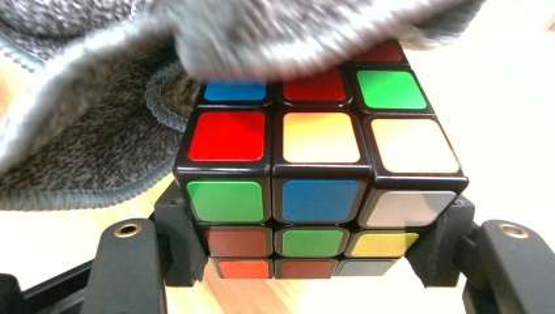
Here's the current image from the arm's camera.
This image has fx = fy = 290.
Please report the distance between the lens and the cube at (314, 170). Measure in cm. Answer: 5.7 centimeters, roughly.
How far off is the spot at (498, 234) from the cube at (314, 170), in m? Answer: That's roughly 0.043 meters.
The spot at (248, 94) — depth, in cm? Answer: Close to 7.0 centimeters.
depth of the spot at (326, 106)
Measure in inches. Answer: It's 2.7 inches away.
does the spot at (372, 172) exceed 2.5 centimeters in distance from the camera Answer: yes
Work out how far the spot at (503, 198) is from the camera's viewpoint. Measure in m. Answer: The spot at (503, 198) sits about 0.190 meters away.
